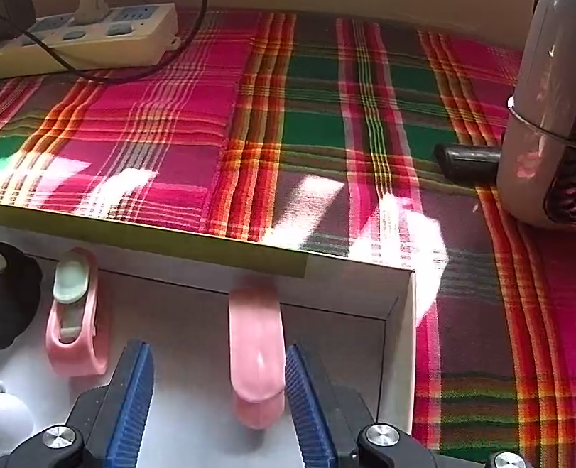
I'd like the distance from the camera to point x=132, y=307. 16.8 centimetres
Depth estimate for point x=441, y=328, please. 17.4 centimetres
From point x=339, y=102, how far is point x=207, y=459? 22.5 centimetres
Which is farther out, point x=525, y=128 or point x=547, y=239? point x=547, y=239
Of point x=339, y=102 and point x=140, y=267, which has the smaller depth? point x=140, y=267
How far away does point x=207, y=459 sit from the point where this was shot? 13.3 centimetres
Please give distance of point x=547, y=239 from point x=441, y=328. 9.4 centimetres
